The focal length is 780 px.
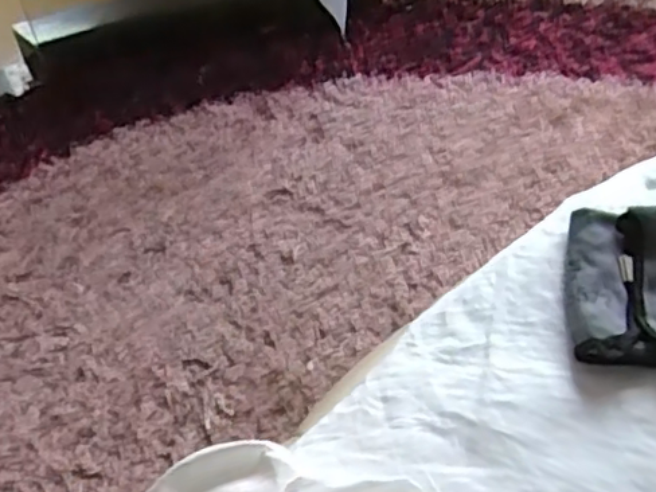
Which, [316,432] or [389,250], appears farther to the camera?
[389,250]

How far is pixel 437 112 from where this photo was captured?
1.53 m

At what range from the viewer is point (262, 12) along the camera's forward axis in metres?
1.60

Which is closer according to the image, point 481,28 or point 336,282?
point 336,282

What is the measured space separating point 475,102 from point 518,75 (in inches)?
5.36

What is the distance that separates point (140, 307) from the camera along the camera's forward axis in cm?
125.2

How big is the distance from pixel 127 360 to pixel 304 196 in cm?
41.4

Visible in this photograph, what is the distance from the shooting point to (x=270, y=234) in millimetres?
1343

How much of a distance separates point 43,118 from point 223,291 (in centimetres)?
52.8

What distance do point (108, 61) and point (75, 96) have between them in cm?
9.9

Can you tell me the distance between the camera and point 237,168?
1413 mm

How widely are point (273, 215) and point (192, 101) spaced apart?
1.033 feet

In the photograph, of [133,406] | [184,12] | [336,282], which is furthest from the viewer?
[184,12]

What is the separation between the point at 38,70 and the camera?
4.986ft

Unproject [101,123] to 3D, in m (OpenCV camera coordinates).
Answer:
(-0.422, -0.229, 1.484)

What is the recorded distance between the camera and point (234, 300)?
126.0cm

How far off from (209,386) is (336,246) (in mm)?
323

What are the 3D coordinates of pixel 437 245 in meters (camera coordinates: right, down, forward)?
(0.186, -0.001, 1.319)

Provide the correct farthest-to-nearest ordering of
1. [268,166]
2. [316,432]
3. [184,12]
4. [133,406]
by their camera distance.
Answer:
[184,12], [268,166], [133,406], [316,432]

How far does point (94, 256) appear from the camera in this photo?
132.0 cm

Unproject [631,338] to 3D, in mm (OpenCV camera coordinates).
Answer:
(236, 72, 596)

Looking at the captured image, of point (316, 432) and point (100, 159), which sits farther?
point (100, 159)

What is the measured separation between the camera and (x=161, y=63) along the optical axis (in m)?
1.59
